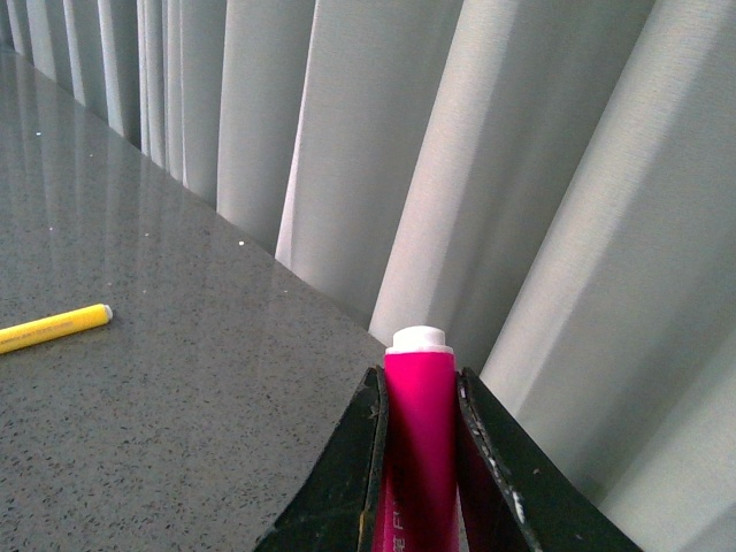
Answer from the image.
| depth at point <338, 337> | 0.418 m |
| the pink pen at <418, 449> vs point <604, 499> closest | the pink pen at <418, 449> |
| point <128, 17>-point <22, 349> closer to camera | point <22, 349> |
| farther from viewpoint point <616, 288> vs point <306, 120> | point <306, 120> |
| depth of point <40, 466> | 0.255 m |
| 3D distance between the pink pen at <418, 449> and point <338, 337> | 0.338 m |
